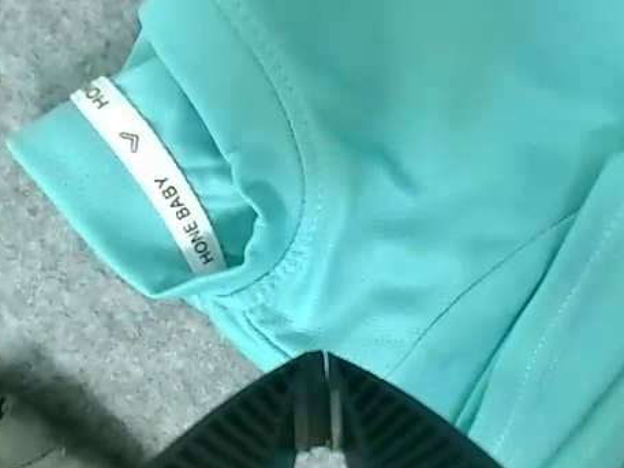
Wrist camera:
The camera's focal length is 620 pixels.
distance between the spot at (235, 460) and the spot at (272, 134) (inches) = 3.5
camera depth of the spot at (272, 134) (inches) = 6.4
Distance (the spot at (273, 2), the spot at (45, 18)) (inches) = 2.5
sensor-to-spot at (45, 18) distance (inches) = 6.8
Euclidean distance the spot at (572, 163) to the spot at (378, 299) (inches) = 2.6
